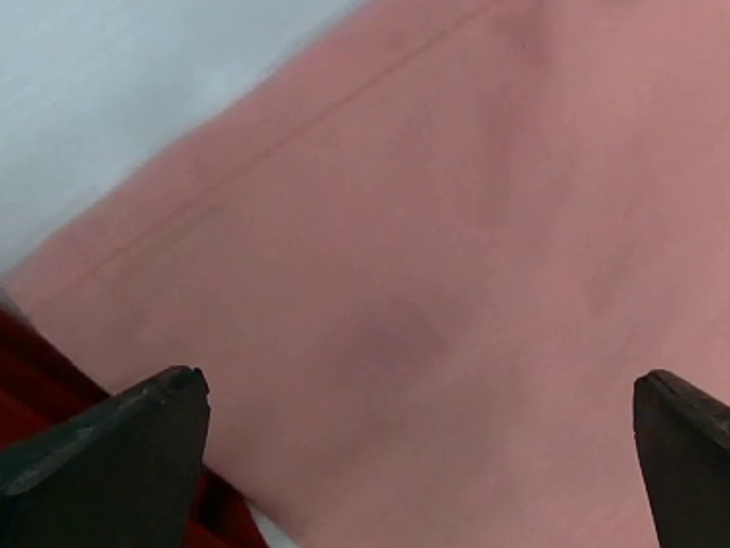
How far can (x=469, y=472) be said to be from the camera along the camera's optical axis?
7.78 inches

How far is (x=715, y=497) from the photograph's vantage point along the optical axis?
0.101 meters

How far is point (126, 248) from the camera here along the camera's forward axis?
0.181 m

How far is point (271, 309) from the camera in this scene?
18.5 centimetres

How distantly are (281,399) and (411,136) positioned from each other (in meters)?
0.071

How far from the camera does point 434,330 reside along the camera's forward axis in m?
0.189

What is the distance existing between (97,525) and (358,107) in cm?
10.5

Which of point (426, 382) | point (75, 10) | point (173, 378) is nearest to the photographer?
point (173, 378)

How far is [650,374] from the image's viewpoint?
5.49 inches

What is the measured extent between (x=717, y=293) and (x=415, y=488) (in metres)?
0.093

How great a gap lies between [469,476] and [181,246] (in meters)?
0.092

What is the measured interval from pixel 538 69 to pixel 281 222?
0.069 m

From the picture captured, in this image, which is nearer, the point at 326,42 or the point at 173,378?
the point at 173,378

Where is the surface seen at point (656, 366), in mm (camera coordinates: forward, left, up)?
(194, -76, -24)

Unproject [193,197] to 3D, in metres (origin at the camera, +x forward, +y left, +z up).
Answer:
(0.179, 0.038, 0.017)

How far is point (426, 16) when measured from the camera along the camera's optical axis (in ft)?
0.563

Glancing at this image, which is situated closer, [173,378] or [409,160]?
[173,378]

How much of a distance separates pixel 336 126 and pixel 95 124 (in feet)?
0.171

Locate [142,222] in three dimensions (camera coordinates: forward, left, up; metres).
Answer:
(0.180, 0.050, 0.011)

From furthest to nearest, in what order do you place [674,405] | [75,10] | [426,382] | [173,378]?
1. [426,382]
2. [75,10]
3. [173,378]
4. [674,405]

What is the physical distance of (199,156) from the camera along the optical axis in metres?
0.177

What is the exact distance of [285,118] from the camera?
0.176m

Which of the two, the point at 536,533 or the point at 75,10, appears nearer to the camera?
the point at 75,10
